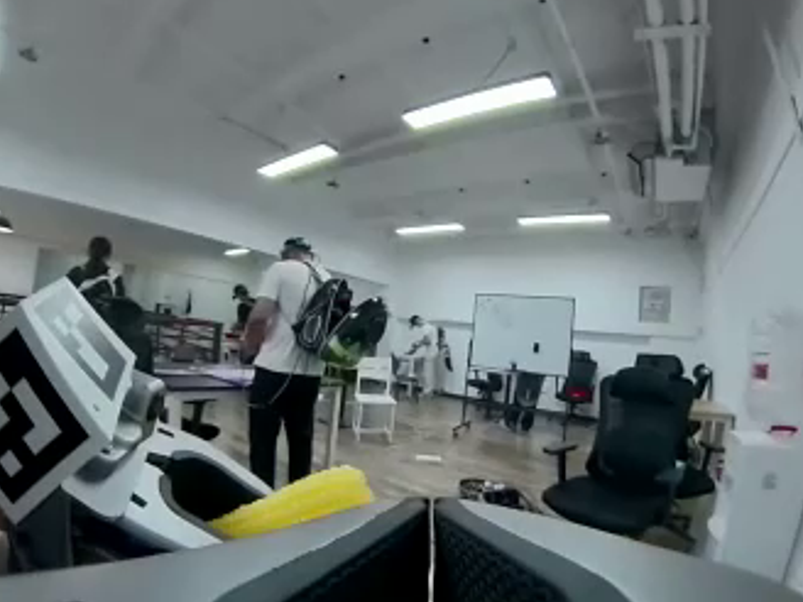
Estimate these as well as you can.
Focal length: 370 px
The whiteboard — how wide is it in reality (m)? -> 0.81
How long is it, the whiteboard (m)? -> 1.15
Find the distance between the whiteboard and the camera. Give it in m. -> 4.15
